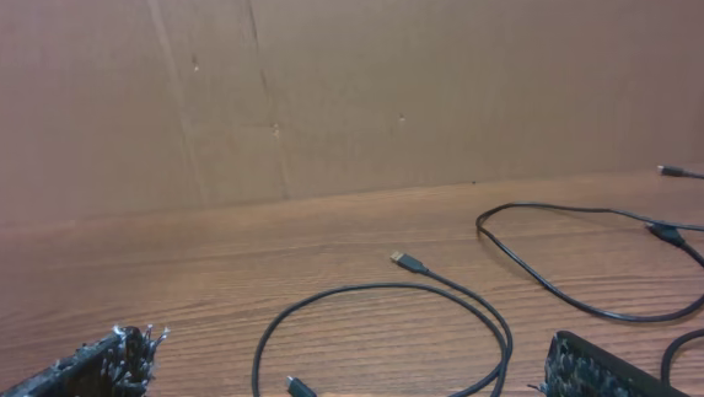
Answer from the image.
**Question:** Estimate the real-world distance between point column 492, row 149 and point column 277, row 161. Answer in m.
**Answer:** It's about 0.331 meters.

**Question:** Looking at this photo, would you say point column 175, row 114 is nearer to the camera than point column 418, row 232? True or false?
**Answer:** false

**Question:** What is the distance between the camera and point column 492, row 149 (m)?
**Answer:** Its depth is about 0.597 meters.

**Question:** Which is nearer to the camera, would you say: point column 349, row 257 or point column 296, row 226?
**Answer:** Point column 349, row 257 is nearer the lens.

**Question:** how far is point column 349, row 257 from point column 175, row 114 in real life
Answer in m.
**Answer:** 0.366 meters or so.

